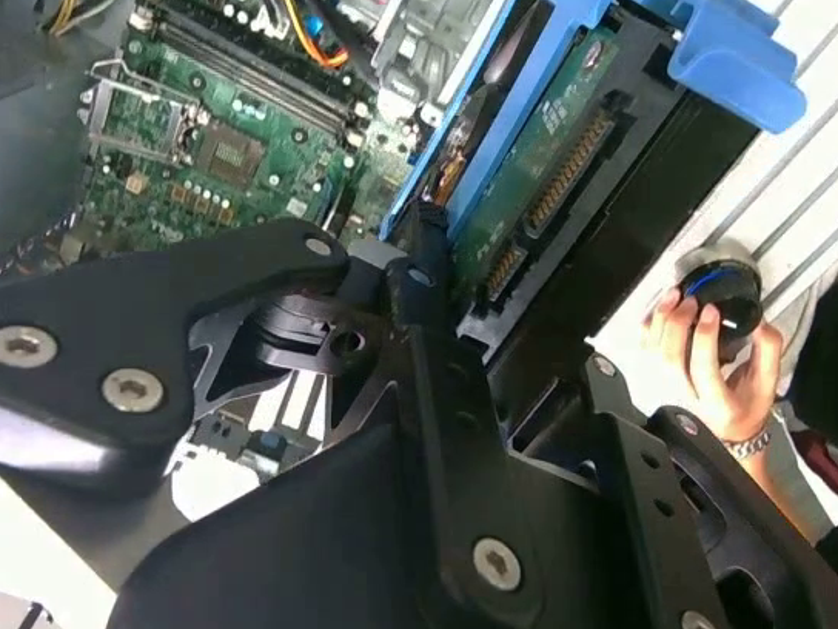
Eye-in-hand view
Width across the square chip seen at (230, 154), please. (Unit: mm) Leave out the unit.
41
